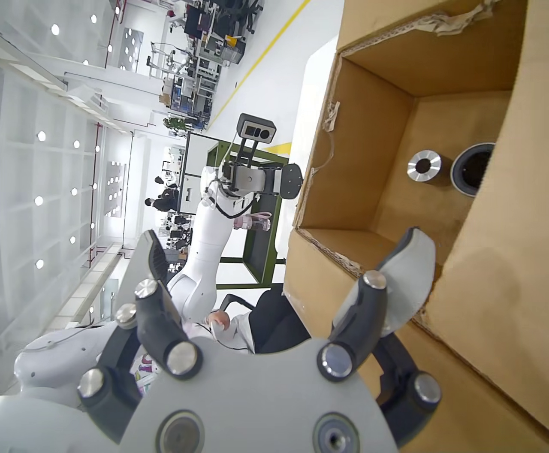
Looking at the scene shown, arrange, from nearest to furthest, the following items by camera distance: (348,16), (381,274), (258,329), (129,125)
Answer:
1. (381,274)
2. (348,16)
3. (258,329)
4. (129,125)

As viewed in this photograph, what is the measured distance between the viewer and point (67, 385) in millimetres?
266

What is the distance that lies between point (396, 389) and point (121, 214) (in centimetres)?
768.5

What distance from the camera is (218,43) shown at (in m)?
3.510

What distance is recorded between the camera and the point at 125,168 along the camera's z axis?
621.4 centimetres

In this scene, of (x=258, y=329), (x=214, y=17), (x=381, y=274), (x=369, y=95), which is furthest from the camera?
(x=214, y=17)

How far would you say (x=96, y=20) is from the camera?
472.4 centimetres

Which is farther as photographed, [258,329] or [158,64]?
[158,64]

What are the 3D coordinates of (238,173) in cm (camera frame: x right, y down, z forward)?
(-4.8, -6.9, 34.3)

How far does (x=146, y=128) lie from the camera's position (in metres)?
6.064

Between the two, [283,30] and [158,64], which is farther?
[158,64]

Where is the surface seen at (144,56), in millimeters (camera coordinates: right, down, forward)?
(-3248, -4213, 5198)

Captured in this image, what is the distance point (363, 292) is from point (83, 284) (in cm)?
700.1

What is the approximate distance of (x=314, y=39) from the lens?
1703 millimetres

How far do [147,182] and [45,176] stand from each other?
238.3cm

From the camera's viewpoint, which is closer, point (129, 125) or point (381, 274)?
point (381, 274)

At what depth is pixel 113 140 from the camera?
6.029 metres

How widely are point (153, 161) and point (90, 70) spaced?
2579 mm

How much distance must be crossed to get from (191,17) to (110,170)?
489.6 cm

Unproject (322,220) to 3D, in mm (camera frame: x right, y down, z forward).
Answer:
(81, 8, 300)

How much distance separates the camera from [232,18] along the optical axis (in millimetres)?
3247

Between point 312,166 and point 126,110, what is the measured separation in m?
7.393

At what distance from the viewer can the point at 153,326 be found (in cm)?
6.4
